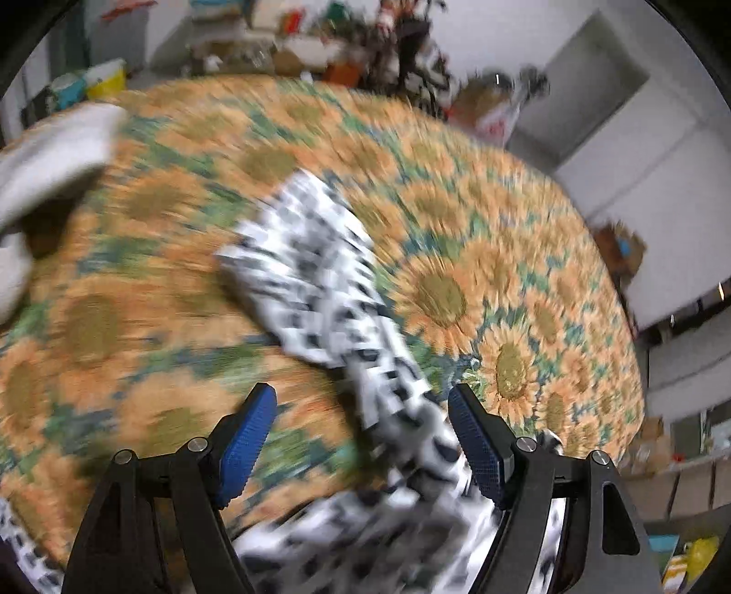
<question>Along the viewing direction, how far away is the point at (275, 454)? No need to be exact. Reply in plain English.</question>
<answer>Close to 12cm.</answer>
<question>Kindly provide the distance between the point at (363, 407) and the point at (275, 454). No need to be exact. Reply in plain English.</question>
<answer>Looks like 5cm.</answer>
<question>Judge whether the point at (363, 407) lies more than 6cm away from the camera.</question>
<answer>yes</answer>
<question>Based on this photo, what's the distance between the point at (216, 317) and the point at (132, 346)? No need to be exact. Reply in plain English.</question>
<answer>About 5cm.</answer>
<question>the camera and the point at (132, 346) more than 7.8cm apart?</question>
<answer>yes</answer>
